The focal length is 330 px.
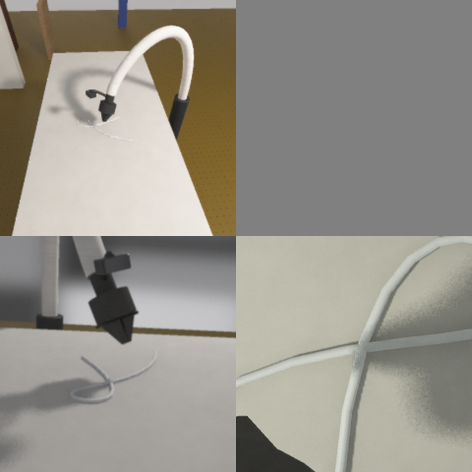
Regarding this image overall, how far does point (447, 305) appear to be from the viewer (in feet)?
0.624

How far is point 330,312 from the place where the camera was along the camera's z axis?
0.193m

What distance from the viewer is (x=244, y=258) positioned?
19.5cm

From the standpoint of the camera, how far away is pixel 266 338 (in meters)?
0.195

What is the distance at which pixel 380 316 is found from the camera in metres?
0.192

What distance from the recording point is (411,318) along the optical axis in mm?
191

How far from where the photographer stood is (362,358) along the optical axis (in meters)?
0.187

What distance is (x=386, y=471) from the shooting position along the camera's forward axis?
0.629 ft

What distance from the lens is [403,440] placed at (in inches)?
7.53
